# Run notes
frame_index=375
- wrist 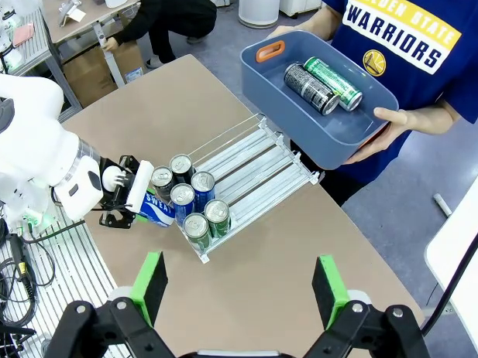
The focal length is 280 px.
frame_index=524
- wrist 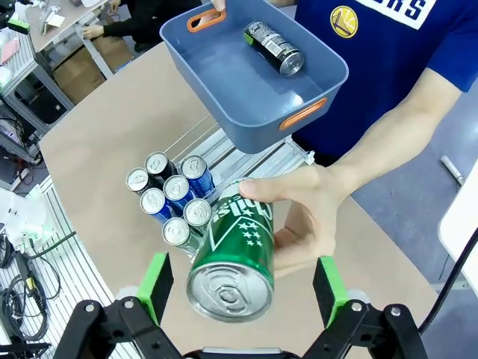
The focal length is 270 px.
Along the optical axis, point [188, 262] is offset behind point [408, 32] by 258 millimeters.
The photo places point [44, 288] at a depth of 712 millimeters.
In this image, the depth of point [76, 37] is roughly 1648 millimeters.
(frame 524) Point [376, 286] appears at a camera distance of 538 millimeters.
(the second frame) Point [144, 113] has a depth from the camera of 744 millimeters.
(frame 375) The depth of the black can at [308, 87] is 528 millimeters.
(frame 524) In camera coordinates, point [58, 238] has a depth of 775 millimeters.
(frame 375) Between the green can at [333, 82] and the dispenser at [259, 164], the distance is 328 millimeters.
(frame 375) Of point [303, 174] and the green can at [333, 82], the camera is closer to the green can at [333, 82].
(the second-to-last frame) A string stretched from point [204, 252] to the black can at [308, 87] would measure 440 millimeters.
